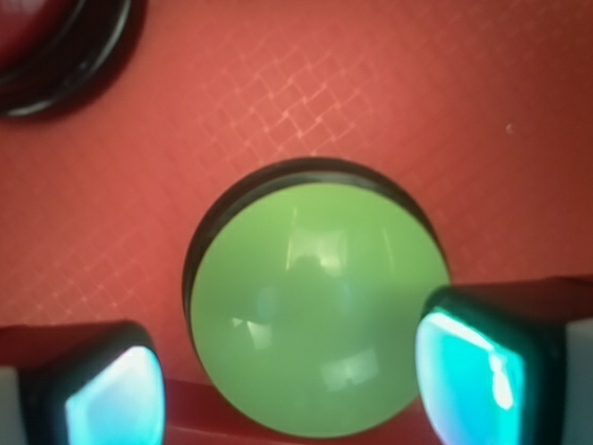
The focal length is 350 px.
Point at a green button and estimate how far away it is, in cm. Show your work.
Position in the image: (313, 285)
Opposite edges: (280, 430), (347, 184)
Apparent size = sqrt((347 - 280)^2 + (430 - 184)^2) = 255 px
Physical size ≈ 6.8 cm
Depth = focal length * physical size / apparent size = 350 * 6.8 / 255 = 9.3 cm
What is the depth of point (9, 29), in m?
0.087
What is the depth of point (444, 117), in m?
0.123
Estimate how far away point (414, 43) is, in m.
0.121
